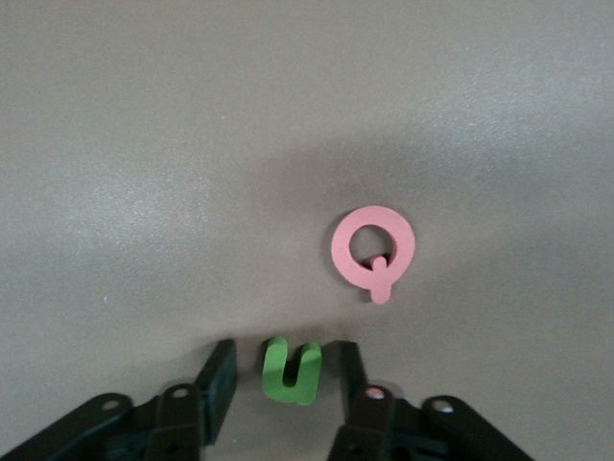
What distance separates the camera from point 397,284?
15.5 cm

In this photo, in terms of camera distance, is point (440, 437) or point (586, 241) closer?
point (440, 437)

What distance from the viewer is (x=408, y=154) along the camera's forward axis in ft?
0.49

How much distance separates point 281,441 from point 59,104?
0.17m

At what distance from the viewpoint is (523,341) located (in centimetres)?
15.8

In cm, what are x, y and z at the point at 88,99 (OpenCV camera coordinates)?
(-8.7, -5.3, 14.5)

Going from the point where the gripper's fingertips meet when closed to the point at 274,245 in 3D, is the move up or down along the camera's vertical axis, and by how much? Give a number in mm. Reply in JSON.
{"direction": "up", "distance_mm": 58}

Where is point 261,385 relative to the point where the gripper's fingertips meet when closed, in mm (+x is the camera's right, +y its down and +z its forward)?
(-9, -1, -14)

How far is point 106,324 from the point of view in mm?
155

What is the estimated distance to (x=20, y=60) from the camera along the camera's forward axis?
0.469 ft

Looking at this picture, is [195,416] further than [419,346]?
No

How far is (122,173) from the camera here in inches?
5.83

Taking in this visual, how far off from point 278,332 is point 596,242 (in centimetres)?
13.8

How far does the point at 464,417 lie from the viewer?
10.3 cm

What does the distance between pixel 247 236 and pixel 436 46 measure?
106 mm

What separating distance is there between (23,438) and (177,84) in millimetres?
164

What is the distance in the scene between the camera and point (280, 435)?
0.530ft

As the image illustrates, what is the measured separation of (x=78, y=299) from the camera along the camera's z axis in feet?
0.50

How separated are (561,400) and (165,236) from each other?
0.18 metres

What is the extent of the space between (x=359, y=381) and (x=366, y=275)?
0.130 ft

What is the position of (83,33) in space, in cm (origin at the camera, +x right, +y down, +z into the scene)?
(-8.7, -7.8, 14.2)

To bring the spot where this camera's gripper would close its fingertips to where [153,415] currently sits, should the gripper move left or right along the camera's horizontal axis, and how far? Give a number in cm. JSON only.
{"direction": "left", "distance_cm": 3.7}

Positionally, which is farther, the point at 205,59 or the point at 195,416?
the point at 205,59

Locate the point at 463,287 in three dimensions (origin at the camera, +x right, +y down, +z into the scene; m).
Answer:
(0.064, 0.022, 0.155)

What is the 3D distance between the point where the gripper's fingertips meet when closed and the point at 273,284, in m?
0.04
